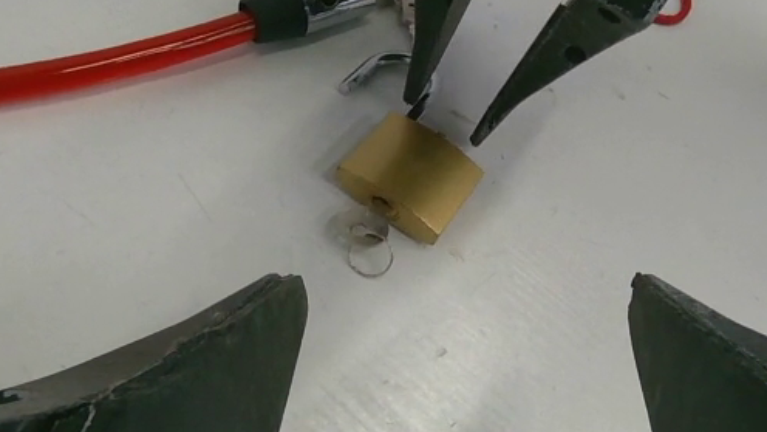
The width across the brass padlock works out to 4.7 centimetres.
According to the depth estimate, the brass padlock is 23.9 centimetres from the camera.
